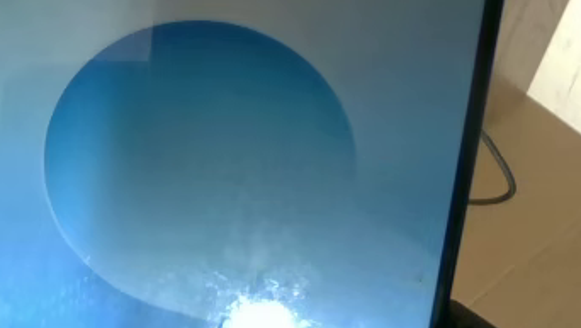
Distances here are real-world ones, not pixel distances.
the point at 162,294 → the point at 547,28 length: 71.5 cm
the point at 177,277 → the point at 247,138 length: 2.4 cm
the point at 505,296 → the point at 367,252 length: 80.1 cm
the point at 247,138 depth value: 7.5 cm
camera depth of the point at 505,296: 81.6 cm
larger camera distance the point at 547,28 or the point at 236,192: the point at 547,28
